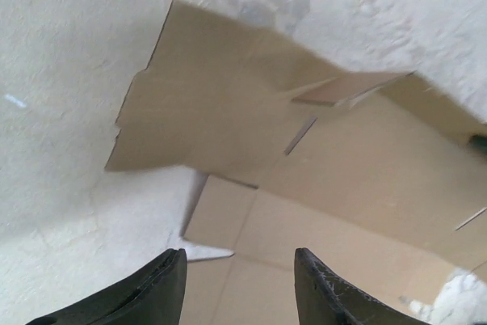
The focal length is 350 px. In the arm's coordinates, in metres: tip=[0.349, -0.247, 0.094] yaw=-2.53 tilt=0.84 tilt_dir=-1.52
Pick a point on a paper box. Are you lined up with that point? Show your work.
Paper box: at (348, 177)
Spot straight below the gripper: (179, 220)
Gap right in the image: about 0.111 m
Gap up in the image: about 0.025 m
Image right, in the arm's axes = (cos(yaw), sin(yaw)) = (cos(-2.53), sin(-2.53)) = (-0.819, -0.574)
Image up, in the arm's axes = (-sin(yaw), cos(yaw)) = (0.574, -0.819)
Move = gap right * image right + gap up * image up = 0.111 * (-0.819, -0.574) + 0.025 * (0.574, -0.819) = (-0.077, -0.084) m
New position = tip + move = (0.349, -0.247) + (-0.077, -0.084) = (0.272, -0.331) m
Length of the move = sqrt((-0.077)^2 + (-0.084)^2) = 0.114 m
Lined up (within 0.02 m)? 0.114 >= 0.02, so no
